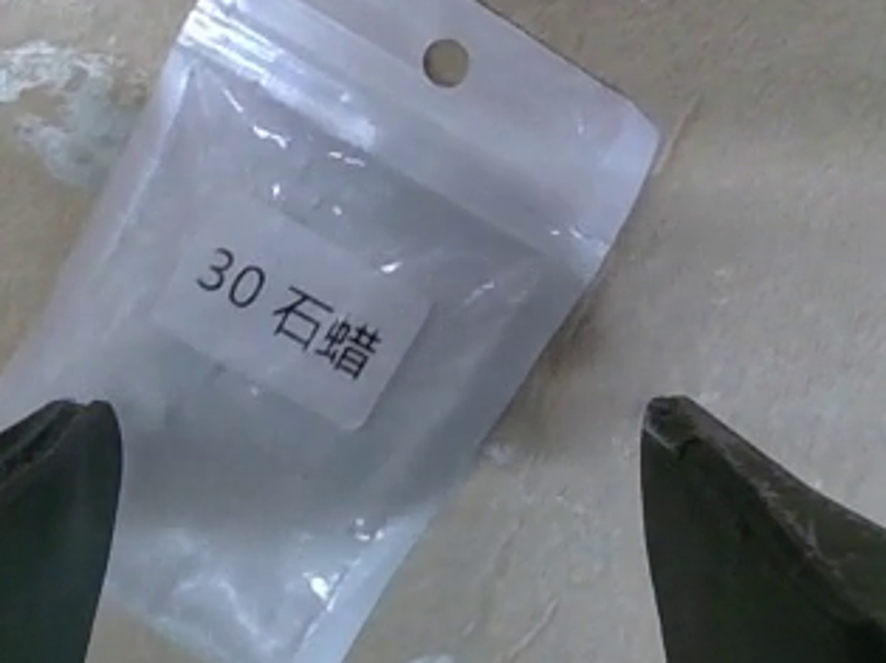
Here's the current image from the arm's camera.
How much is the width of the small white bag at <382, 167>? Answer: About 6.0 cm
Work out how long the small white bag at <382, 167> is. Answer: About 9.5 cm
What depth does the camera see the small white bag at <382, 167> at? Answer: About 15.2 cm
